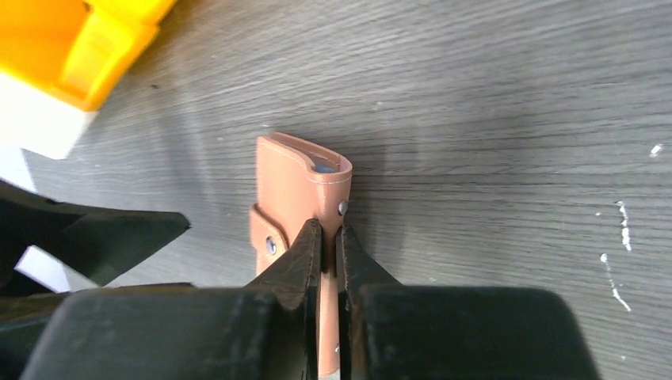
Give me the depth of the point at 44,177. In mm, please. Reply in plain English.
Somewhere near 486mm.
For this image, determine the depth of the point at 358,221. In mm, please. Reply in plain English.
172mm or so.
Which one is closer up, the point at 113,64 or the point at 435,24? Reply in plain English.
The point at 435,24, I think.
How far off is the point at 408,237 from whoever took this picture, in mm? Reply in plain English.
About 157mm from the camera.
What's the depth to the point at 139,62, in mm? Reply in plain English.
Around 254mm.
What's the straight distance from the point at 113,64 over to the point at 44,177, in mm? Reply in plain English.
About 398mm.
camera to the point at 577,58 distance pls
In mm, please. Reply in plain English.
It's about 104mm away.
